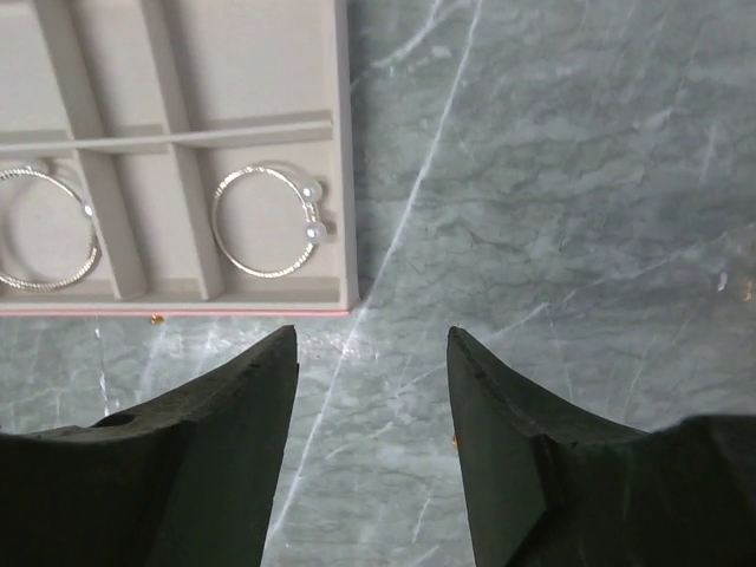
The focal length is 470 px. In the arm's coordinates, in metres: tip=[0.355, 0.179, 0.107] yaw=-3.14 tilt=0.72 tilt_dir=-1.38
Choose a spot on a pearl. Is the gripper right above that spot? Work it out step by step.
Pearl: at (315, 230)
Spot straight below the gripper: (408, 286)
Offset right in the picture ≈ -0.044 m
Offset up in the picture ≈ 0.029 m
Picture right, in the arm's axes = (cos(yaw), sin(yaw)) = (cos(-3.14), sin(-3.14)) = (-1.000, -0.002)
Picture up, in the arm's axes = (-sin(yaw), cos(yaw)) = (0.002, -1.000)
Move = offset right × picture right + offset up × picture up = -0.044 × (-1.000, -0.002) + 0.029 × (0.002, -1.000) = (0.044, -0.029) m
Target = tip + move = (0.355, 0.179) + (0.044, -0.029) = (0.399, 0.150) m
Length of the move = √(0.044² + (-0.029)²) = 0.053 m
Lined up (within 0.02 m)? 0.053 ≥ 0.02, so no
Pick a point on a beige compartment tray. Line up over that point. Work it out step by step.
Beige compartment tray: at (139, 99)
Spot straight below the gripper: (408, 286)
Offset right in the picture ≈ -0.143 m
Offset up in the picture ≈ 0.097 m
Picture right, in the arm's axes = (cos(yaw), sin(yaw)) = (cos(-3.14), sin(-3.14)) = (-1.000, -0.002)
Picture up, in the arm's axes = (-sin(yaw), cos(yaw)) = (0.002, -1.000)
Move = offset right × picture right + offset up × picture up = -0.143 × (-1.000, -0.002) + 0.097 × (0.002, -1.000) = (0.143, -0.097) m
Target = tip + move = (0.355, 0.179) + (0.143, -0.097) = (0.498, 0.082) m
Length of the move = √(0.143² + (-0.097)²) = 0.173 m
Lined up already (within 0.02 m)? 0.173 ≥ 0.02, so no
